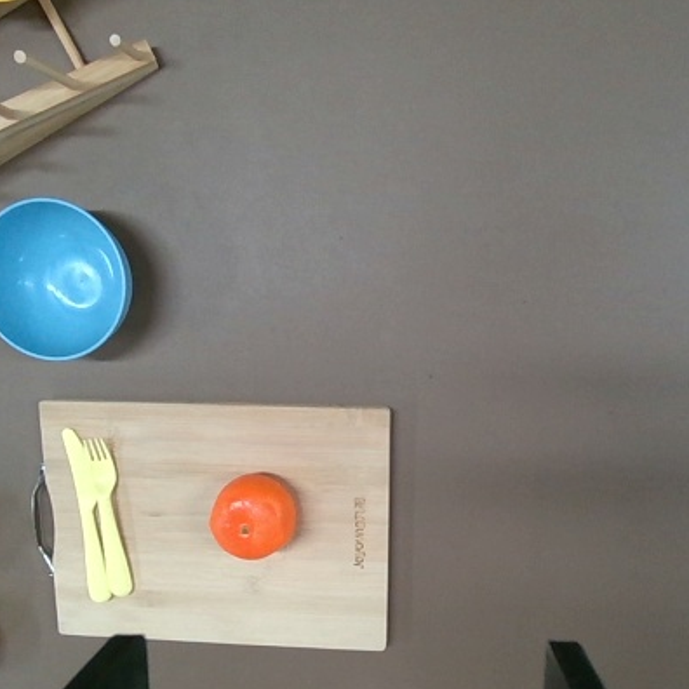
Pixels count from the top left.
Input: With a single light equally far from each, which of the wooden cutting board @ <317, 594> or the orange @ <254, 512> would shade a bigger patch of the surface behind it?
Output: the wooden cutting board
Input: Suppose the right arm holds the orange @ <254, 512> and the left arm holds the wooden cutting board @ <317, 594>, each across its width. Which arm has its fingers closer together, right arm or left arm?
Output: right arm
